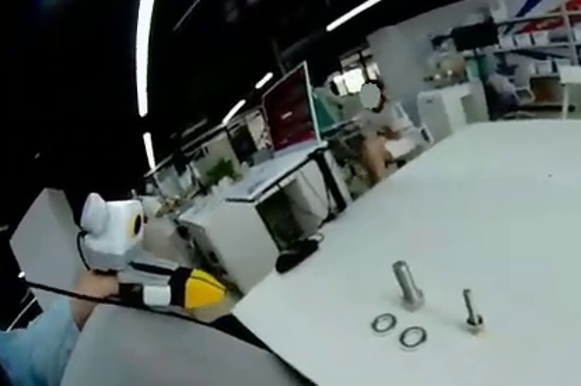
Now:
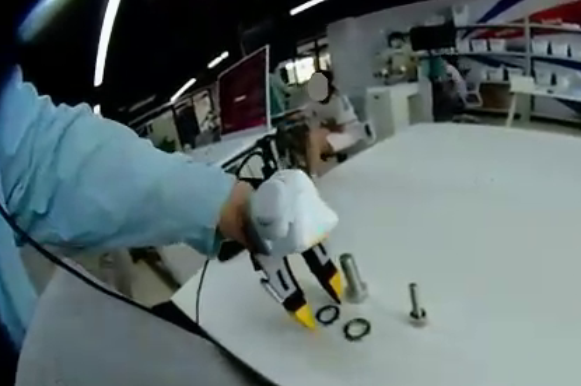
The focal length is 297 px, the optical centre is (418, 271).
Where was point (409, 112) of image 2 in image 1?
[464, 113]
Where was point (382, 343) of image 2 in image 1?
[439, 350]
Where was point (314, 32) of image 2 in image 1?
[356, 44]
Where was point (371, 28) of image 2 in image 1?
[413, 34]
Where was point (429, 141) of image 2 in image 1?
[480, 141]
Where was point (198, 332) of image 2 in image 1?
[257, 343]
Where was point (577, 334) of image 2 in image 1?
out of view
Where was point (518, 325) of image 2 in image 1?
[579, 329]
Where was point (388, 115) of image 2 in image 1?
[443, 118]
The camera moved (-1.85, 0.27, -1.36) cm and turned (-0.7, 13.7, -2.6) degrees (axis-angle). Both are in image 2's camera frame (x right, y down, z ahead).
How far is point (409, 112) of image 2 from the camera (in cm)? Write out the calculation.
In image 1: (464, 113)
Lens distortion: too large to triangulate
Depth by eye ≈ 369.6 cm
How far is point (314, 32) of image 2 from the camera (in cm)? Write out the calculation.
In image 1: (356, 44)
Lens distortion: too large to triangulate
Depth by eye ≈ 429.9 cm
